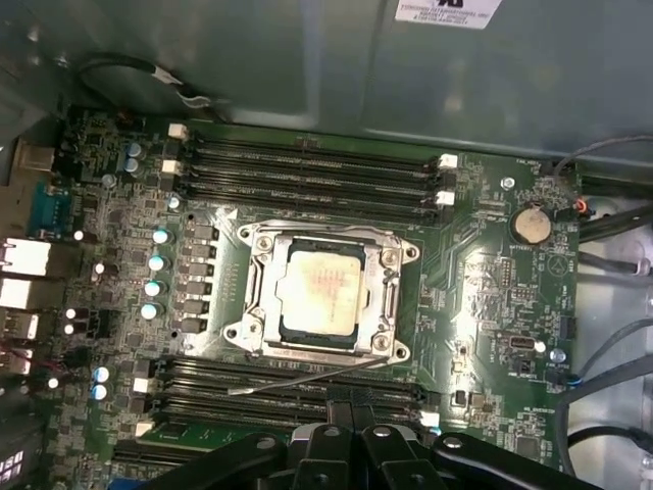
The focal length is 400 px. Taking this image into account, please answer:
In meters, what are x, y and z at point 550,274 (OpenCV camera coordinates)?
(0.130, 0.014, 0.232)

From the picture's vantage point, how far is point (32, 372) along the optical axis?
21.1 centimetres

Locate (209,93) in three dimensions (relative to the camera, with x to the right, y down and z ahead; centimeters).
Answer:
(-6.2, -8.3, 21.2)

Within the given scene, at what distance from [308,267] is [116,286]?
110 millimetres

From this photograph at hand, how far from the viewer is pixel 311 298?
22.1 centimetres

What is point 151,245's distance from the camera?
231mm

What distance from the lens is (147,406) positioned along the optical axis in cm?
20.6

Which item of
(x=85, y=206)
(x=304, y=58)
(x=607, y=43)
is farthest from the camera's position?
(x=85, y=206)

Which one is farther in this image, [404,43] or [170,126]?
[170,126]

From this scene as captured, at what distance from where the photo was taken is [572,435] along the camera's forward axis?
0.229m

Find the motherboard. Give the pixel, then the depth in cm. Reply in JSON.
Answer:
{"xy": [490, 307], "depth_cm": 23.0}

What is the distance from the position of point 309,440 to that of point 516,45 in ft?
0.481

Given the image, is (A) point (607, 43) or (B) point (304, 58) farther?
(B) point (304, 58)

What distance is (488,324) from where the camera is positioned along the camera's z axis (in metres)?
0.229

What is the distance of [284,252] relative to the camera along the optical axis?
0.736ft

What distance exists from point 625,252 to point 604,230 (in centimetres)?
2.5

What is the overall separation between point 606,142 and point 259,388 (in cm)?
22.0

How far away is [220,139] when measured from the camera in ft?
0.768
